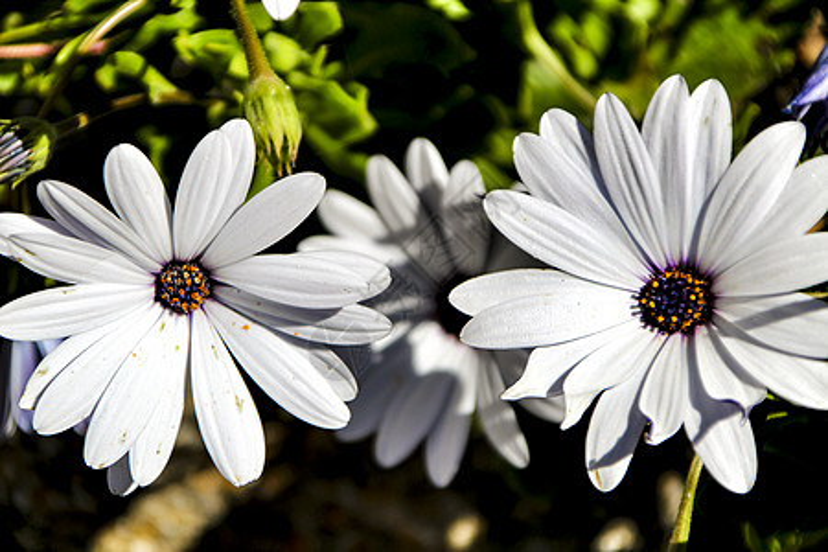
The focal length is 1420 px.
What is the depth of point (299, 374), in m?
0.239
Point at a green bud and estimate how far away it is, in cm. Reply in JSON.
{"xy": [273, 120], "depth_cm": 23.4}
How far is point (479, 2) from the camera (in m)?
0.280
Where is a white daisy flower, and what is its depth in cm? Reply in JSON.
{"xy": [422, 315], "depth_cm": 28.0}
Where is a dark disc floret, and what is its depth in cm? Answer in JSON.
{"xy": [676, 300], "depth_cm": 23.7}
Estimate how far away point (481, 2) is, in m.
0.280
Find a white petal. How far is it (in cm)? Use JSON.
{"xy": [674, 159], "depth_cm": 22.7}
